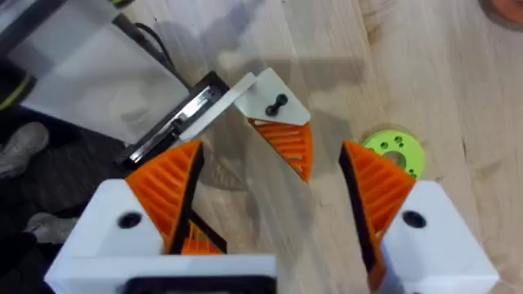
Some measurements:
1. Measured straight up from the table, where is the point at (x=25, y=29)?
0.30 metres
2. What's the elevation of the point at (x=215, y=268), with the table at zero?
0.35 metres
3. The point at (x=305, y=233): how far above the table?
0.00 metres
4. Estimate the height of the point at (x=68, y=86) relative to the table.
0.27 metres
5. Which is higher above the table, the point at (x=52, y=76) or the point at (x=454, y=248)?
The point at (x=454, y=248)
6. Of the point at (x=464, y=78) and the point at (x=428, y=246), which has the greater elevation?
The point at (x=428, y=246)
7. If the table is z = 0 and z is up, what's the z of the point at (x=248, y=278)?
0.35 metres
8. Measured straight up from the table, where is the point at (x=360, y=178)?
0.30 metres
